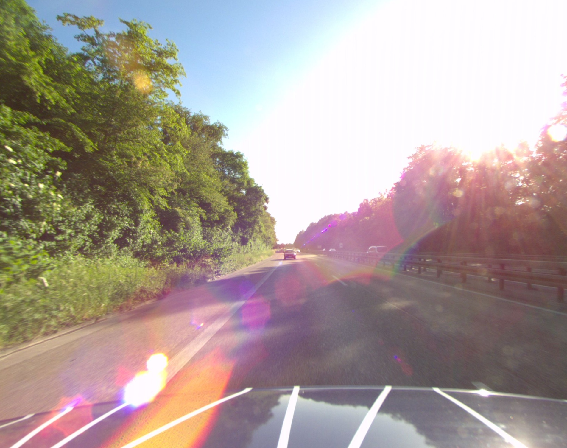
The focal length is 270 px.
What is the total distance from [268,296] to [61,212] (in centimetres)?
703

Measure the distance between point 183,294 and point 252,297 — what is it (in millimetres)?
3499

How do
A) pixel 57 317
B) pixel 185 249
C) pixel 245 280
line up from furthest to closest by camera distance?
pixel 185 249
pixel 245 280
pixel 57 317

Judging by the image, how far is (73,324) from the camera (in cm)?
573

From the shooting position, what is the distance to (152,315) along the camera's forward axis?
7.36 m

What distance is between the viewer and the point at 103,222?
12.0 metres

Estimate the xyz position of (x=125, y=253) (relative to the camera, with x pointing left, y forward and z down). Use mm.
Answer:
(7682, 13129, 1442)

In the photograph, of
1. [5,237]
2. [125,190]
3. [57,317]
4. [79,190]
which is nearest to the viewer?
[57,317]

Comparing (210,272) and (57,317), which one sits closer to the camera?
(57,317)

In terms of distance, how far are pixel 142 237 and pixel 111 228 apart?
7.40 feet

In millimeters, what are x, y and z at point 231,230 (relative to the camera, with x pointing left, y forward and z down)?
(6828, 33740, 923)

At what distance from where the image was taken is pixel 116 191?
511 inches

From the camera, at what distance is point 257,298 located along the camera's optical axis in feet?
30.2

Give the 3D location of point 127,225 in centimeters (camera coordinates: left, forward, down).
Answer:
(785, 1373, 12)

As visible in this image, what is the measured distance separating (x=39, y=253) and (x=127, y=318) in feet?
12.9

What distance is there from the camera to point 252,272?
63.3 feet

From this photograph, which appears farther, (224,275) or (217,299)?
(224,275)

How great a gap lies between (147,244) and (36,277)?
32.2 feet

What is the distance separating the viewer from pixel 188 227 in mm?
21618

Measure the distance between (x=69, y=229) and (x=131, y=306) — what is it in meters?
4.82

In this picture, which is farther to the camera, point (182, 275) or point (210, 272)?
point (210, 272)

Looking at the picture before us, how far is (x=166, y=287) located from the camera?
9610 mm

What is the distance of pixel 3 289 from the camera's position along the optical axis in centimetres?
474
